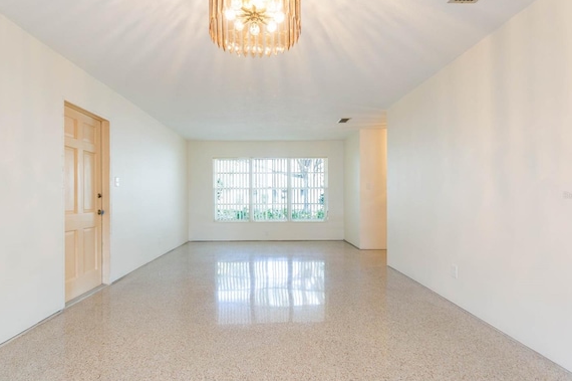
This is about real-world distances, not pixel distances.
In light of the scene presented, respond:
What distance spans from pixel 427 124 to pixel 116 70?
3611mm

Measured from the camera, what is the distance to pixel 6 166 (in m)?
2.49

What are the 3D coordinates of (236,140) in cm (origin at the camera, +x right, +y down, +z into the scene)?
(-123, -123, 808)

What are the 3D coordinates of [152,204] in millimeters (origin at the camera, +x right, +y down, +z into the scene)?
(-2337, 246, 5667)

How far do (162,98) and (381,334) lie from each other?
156 inches

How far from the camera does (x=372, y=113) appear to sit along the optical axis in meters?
5.53

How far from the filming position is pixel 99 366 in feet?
7.04

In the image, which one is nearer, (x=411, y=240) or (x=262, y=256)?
(x=411, y=240)

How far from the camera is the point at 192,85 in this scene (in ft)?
13.2

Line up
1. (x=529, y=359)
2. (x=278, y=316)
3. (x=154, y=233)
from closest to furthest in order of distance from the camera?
(x=529, y=359)
(x=278, y=316)
(x=154, y=233)

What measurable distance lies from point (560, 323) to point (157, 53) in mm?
3839

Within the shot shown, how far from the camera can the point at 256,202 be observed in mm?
8402

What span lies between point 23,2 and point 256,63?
1.91 m

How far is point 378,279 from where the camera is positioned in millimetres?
4422

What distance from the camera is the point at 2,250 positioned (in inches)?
96.3

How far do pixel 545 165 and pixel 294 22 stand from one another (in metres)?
1.95

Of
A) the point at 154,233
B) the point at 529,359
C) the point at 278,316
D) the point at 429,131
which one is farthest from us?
the point at 154,233

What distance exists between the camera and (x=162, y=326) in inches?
112

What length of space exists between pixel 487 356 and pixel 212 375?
189cm

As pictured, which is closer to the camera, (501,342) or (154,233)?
(501,342)

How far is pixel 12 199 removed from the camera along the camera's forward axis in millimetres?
2545

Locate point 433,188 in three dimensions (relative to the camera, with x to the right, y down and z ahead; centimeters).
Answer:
(172, -2, 389)
